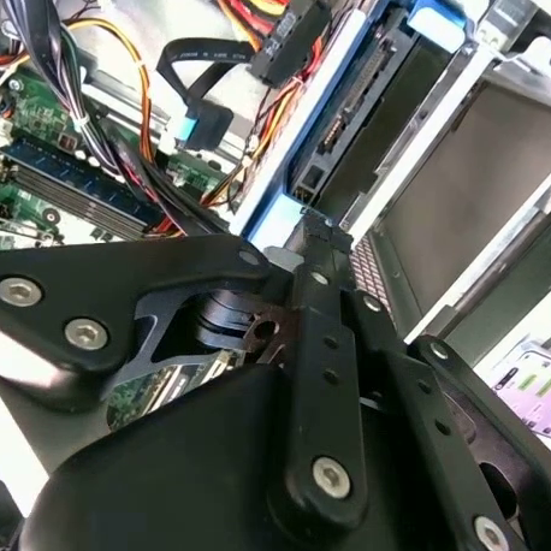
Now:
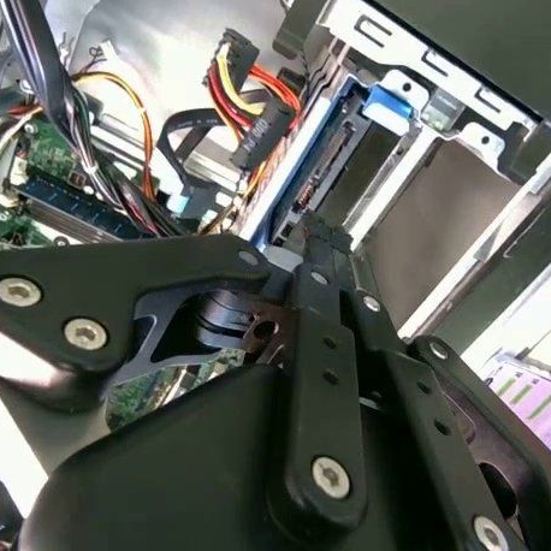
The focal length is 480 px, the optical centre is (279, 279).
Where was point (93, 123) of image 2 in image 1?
[85, 80]
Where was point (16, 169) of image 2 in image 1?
[0, 130]
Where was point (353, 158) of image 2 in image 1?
[391, 85]
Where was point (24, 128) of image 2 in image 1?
[9, 83]
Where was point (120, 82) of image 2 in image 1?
[115, 30]
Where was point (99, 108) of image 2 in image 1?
[92, 64]
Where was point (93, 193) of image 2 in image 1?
[85, 158]
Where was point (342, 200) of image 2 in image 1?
[375, 141]
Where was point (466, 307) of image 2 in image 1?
[523, 268]
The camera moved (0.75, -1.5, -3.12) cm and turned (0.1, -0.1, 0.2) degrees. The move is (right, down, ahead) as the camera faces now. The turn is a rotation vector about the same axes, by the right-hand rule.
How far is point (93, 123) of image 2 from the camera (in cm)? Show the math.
Match in image 1: (85, 80)
Lens distortion: small
With the camera's turn undone = (85, 80) rotated by (-0.1, 0.1, -0.2) degrees = (85, 82)
Disparity in y = 82 - 123 = -41 px
Pixels from centre = 82 - 279 = -197 px
Depth = (focal length * move down - pixels from centre * move ahead) / disparity = (480 * (-1.5) - (-197) * (-3.12)) / (-41) = (-720 - 614.64) / (-41) = -1334.64 / (-41) = 32.6 cm
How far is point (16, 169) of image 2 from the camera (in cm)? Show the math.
Match in image 1: (0, 130)
Lens distortion: small
With the camera's turn undone = (0, 130) rotated by (-0.1, 0.1, -0.2) degrees = (1, 132)
Disparity in y = 132 - 169 = -37 px
Pixels from centre = 132 - 279 = -147 px
Depth = (focal length * move down - pixels from centre * move ahead) / disparity = (480 * (-1.5) - (-147) * (-3.12)) / (-37) = (-720 - 458.64) / (-37) = -1178.64 / (-37) = 31.9 cm
